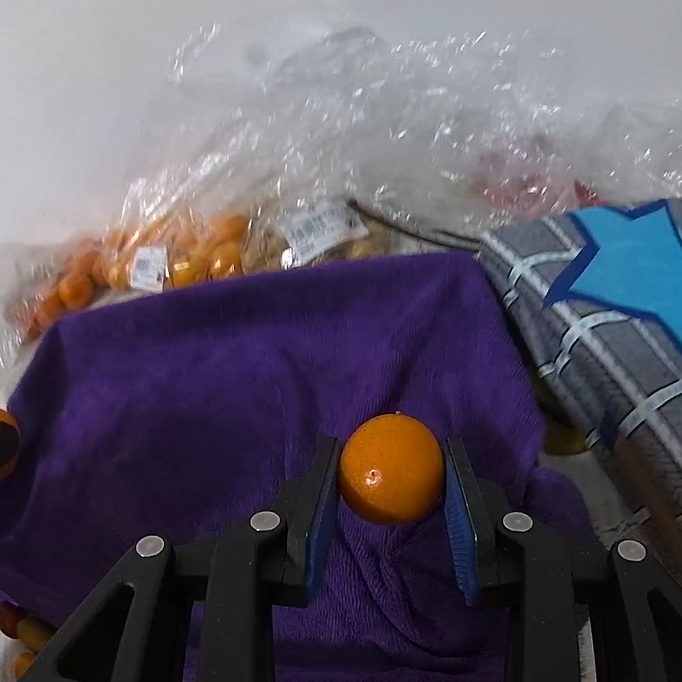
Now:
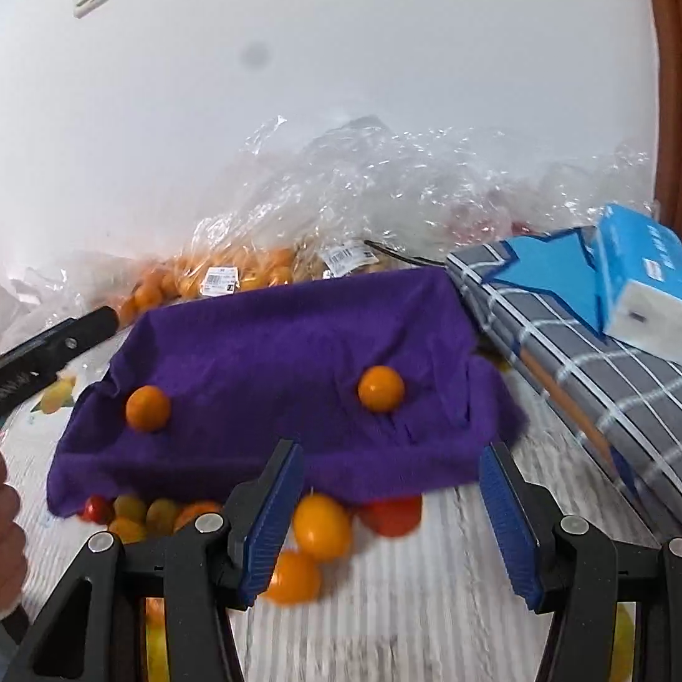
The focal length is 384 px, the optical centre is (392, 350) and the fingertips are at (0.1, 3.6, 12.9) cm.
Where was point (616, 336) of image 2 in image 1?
out of view
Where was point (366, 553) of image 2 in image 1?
out of view
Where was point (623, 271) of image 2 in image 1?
out of view
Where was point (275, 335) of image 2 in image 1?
[208, 359]
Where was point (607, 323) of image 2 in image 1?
out of view
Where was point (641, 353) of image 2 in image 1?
out of view
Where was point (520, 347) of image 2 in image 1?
[618, 435]
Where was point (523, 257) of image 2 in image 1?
[605, 246]
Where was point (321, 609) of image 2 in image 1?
out of view
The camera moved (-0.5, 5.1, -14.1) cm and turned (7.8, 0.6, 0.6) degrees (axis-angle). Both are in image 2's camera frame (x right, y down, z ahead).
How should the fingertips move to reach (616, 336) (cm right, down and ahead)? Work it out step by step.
Same point in image 1: out of view, so can't triangulate
Depth ≈ 26.0 cm
Right of the camera ≈ 17.4 cm
Down from the camera ≈ -1.1 cm
Offset = (right, down, depth) − fingertips = (17.4, -1.1, 26.0) − (0.1, 3.6, 12.9) = (17.3, -4.7, 13.1) cm
Between the fingers? no
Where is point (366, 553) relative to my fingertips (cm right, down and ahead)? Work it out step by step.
Same point in image 1: out of view, so can't triangulate
Depth ≈ 19.4 cm
Right of the camera ≈ -1.5 cm
Down from the camera ≈ 11.4 cm
Offset = (right, down, depth) − fingertips = (-1.5, 11.4, 19.4) − (0.1, 3.6, 12.9) = (-1.6, 7.8, 6.5) cm
Between the fingers? no
